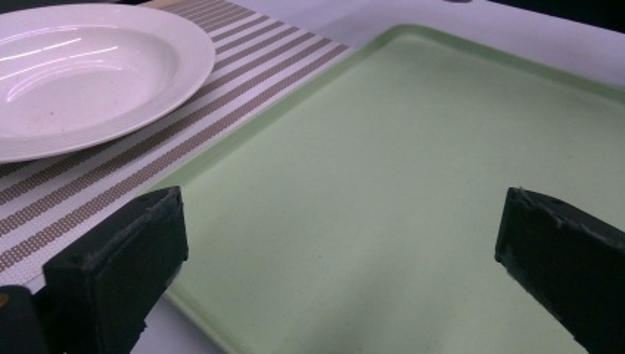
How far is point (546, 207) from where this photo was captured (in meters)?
0.073

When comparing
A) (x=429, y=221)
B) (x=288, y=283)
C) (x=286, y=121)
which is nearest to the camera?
(x=288, y=283)

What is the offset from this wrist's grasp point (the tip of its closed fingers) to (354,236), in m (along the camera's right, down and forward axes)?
(0.015, 0.027, 0.072)

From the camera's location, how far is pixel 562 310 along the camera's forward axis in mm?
70

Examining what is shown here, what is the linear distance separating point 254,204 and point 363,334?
0.310 ft

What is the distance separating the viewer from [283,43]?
0.348 metres

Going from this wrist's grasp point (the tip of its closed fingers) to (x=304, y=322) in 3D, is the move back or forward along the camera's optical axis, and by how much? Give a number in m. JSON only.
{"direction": "forward", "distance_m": 0.037}

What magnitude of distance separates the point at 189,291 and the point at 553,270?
0.147 m

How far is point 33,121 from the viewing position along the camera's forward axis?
0.226 m

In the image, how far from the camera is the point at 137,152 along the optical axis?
8.70 inches

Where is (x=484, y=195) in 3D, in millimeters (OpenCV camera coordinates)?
(115, 12, 214)

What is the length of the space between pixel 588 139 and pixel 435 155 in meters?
0.141

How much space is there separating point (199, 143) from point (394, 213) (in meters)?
0.144

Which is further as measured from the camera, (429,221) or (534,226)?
(429,221)

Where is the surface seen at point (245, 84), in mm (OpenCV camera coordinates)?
(-60, -83, 287)

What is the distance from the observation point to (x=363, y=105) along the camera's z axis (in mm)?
274

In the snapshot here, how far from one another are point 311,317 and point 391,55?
28.5 centimetres

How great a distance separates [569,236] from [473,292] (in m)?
0.115

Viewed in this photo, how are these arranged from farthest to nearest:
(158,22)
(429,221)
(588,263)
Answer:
(158,22) → (429,221) → (588,263)

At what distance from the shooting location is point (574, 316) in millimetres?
68

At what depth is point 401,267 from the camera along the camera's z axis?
17.4 cm

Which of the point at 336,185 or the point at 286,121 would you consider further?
the point at 286,121

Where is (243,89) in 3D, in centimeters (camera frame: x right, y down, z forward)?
(-6.1, -7.8, 28.2)

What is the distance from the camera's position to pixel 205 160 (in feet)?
0.686

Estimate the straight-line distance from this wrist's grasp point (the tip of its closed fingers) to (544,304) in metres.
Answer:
0.064

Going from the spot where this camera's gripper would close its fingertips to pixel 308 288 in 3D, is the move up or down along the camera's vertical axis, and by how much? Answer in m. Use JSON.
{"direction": "down", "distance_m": 0.049}

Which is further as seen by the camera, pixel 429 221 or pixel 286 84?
pixel 286 84
